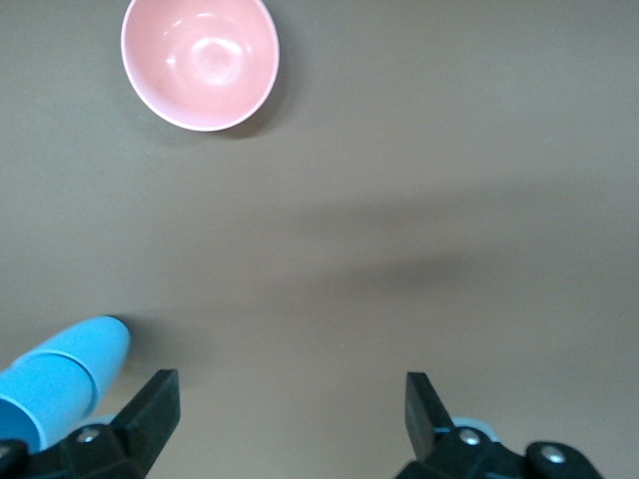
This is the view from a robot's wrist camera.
**Question:** Which sits further from the lens, the surface at x=15, y=389 or the surface at x=335, y=114?
**Answer:** surface at x=335, y=114

**Question:** How far does the camera sit from the surface at x=424, y=258 (metres)? No need to be exact. Digits only.
**Answer:** 0.46

**Question:** Check if the surface at x=344, y=109 is closer to camera than the surface at x=274, y=415.
**Answer:** yep

**Question:** I want to know how far the surface at x=193, y=110 is from the camera. Report lengths in metres. No need to be exact. Digits only.
**Answer:** 0.37

**Question:** What depth would a depth sensor at the camera report for the surface at x=351, y=163 (metres)? No need to be exact. Digits only.
**Answer:** 0.43

**Question:** In three-dimensional space, how far apart are the surface at x=274, y=415 and the surface at x=335, y=114 (metres)? No need to be exact. Digits only.
**Answer:** 0.37

